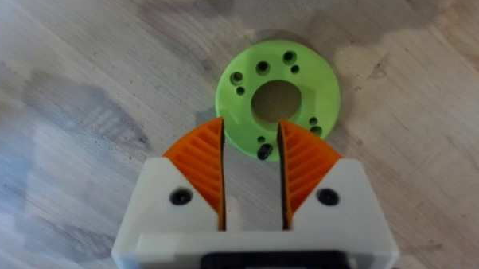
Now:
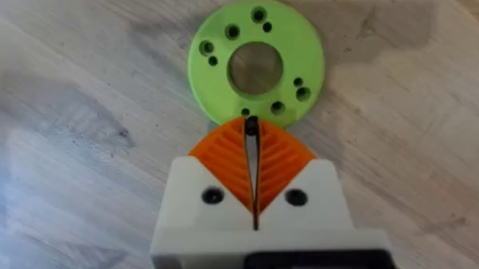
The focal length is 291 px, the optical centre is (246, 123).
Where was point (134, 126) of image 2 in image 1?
[154, 134]
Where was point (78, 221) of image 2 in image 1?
[92, 212]
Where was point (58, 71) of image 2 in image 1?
[88, 77]
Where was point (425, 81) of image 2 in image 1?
[424, 123]
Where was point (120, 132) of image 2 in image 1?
[140, 138]
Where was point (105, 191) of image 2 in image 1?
[120, 188]
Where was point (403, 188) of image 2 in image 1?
[391, 213]
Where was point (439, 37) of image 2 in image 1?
[443, 85]
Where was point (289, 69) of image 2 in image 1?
[304, 103]
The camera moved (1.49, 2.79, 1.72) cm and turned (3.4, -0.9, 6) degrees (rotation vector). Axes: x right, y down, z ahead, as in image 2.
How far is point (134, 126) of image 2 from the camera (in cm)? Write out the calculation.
Match in image 1: (154, 134)
Lens distortion: small
Corrected for the turn = (154, 134) rotated by (-3.4, 0.9, -6) degrees = (161, 161)
Disparity in y = 161 - 126 = 35 px
Pixels from centre = 161 - 123 = 38 px
Depth = (focal length · move down - pixels from centre · move ahead) / disparity = (291 · 2.79 - 38 · 1.72) / 35 = (811.89 - 65.36) / 35 = 746.53 / 35 = 21.3 cm
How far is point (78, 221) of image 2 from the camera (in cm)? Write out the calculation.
Match in image 1: (92, 212)
Lens distortion: small
Corrected for the turn = (92, 212) rotated by (-3.4, 0.9, -6) degrees = (106, 246)
Disparity in x = 106 - 78 = 28 px
Pixels from centre = 106 - 246 = -140 px
Depth = (focal length · move right - pixels from centre · move ahead) / disparity = (291 · 1.49 - (-140) · 1.72) / 28 = (433.59 - (-240.8)) / 28 = 674.39 / 28 = 24.1 cm
